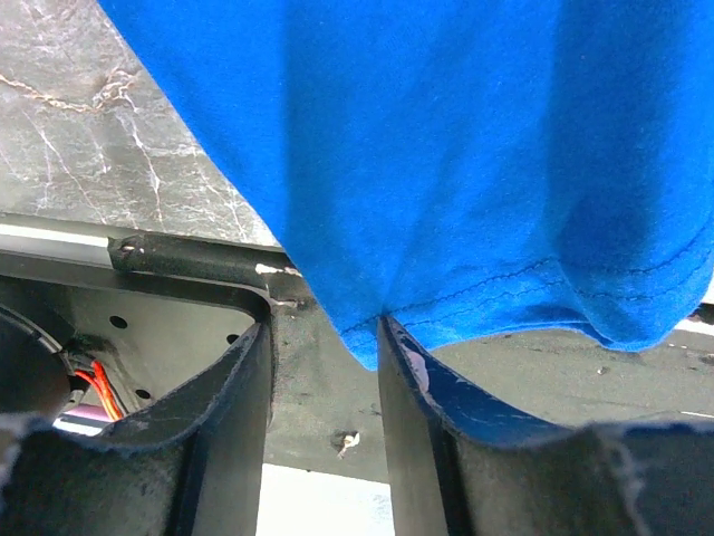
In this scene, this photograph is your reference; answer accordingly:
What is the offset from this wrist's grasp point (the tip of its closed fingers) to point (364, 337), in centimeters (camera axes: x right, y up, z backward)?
(1.2, -0.3, -0.4)

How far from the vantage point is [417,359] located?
109mm

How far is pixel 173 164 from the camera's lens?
126mm

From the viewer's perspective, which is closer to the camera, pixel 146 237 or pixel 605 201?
pixel 605 201

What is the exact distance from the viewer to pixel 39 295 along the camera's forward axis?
148 millimetres

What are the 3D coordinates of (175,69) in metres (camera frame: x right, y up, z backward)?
(-0.041, 0.045, -0.107)

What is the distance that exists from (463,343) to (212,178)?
9.1 centimetres

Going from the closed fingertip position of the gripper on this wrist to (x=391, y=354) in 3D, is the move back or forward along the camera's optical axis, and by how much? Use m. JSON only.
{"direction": "back", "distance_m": 0.038}

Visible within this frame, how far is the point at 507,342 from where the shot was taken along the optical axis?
15.4 cm

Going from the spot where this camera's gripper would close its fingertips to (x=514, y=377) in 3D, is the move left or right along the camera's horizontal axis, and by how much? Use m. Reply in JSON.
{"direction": "right", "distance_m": 0.063}

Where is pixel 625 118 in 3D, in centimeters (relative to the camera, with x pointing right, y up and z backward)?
(5.2, 2.9, -9.5)

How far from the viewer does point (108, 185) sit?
5.24 inches

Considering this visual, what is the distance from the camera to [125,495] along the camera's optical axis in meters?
0.040

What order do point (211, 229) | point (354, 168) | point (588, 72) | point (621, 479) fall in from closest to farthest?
point (621, 479) → point (588, 72) → point (354, 168) → point (211, 229)

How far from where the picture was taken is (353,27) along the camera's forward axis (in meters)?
0.099

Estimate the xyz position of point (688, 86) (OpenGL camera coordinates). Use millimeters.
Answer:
(59, 32, -89)

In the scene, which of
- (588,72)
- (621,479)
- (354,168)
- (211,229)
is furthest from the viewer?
(211,229)

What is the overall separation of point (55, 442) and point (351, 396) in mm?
151

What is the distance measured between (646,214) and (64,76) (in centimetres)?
13.6

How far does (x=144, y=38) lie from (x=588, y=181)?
0.102 meters

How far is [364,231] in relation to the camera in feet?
0.428

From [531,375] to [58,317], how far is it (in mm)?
158

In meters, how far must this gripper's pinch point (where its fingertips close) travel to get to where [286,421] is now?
0.062

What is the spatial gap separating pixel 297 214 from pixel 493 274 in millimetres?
56

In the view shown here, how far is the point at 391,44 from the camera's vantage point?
0.327ft

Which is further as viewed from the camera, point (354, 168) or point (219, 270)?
point (219, 270)
